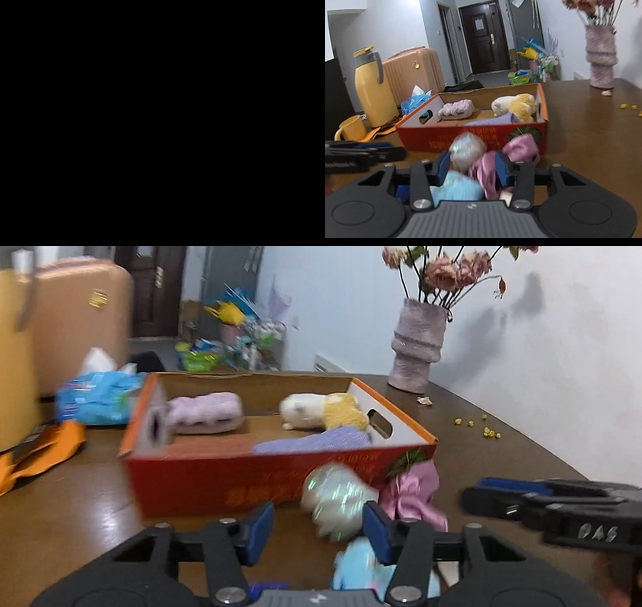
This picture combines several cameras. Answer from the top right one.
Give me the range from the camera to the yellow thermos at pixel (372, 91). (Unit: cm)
54.5 cm
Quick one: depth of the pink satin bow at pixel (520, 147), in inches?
9.6 in
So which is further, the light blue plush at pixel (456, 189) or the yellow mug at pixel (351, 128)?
the yellow mug
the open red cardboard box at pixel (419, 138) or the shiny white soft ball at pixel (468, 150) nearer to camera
the shiny white soft ball
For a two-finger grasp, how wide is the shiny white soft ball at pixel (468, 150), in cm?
6.6 cm
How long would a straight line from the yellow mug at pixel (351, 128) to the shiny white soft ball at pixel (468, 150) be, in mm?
470 mm
